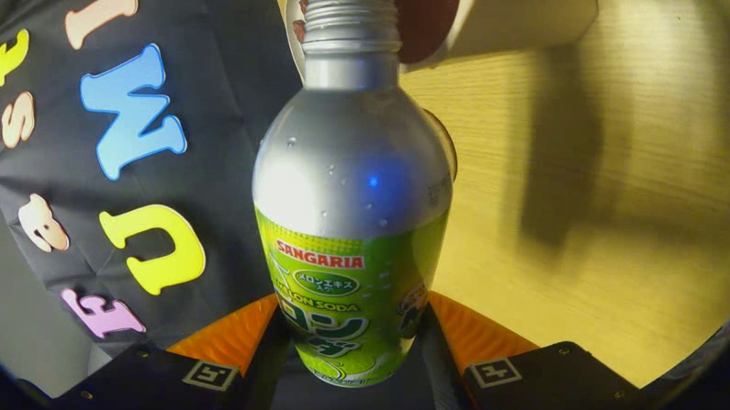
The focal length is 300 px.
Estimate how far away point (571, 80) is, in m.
0.154
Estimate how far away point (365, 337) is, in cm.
9.8
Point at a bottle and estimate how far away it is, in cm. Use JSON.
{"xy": [351, 177], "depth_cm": 7.1}
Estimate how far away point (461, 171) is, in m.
0.307
